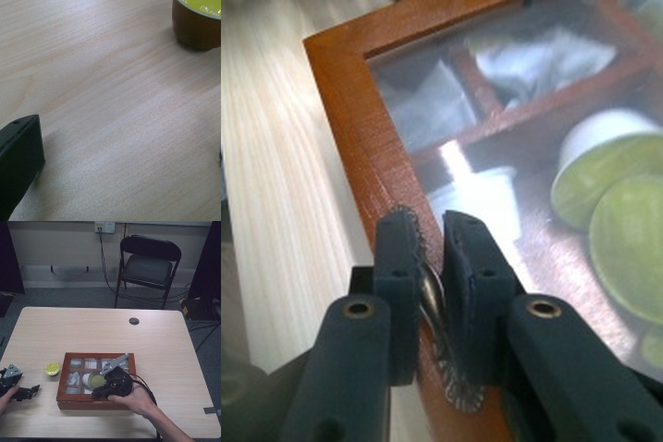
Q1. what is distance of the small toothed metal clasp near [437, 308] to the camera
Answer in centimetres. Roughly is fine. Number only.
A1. 10

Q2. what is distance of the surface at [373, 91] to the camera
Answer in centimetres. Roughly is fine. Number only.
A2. 17

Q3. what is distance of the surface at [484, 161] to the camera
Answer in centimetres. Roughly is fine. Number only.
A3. 17

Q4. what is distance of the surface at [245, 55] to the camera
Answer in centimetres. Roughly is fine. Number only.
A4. 30

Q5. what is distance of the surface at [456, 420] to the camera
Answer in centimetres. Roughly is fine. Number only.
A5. 9

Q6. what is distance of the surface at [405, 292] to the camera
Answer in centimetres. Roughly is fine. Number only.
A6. 8

